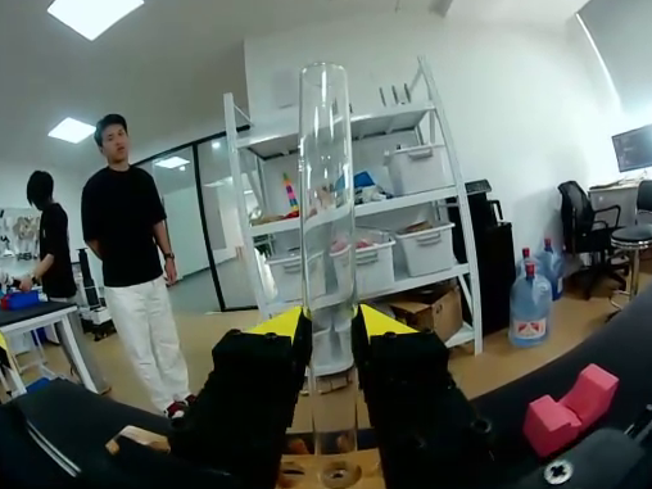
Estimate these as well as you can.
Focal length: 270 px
What's the z-distance of pixel (512,199) from the camera? A rough figure will do.
Answer:
About 5 feet
Estimate how far from the lens pixel (547,291) is. A rough figure will do.
Answer:
About 4 feet
How far are pixel (385,308) and pixel (529,197) from each other? A rough figure will do.
Answer:
About 5 feet
As seen in the photo, which lies farther from the camera: pixel (180,213) or pixel (517,62)?
Answer:
Pixel (180,213)
Tell me which of pixel (433,317) and pixel (529,197) sits nearer to the lens.
Answer:
Pixel (433,317)
What's the camera depth reading for pixel (385,308)? A rough figure will do.
Answer:
About 5 feet
How far do you reckon pixel (547,291) is from pixel (517,62)? A rough figure will do.
Answer:
About 6 feet
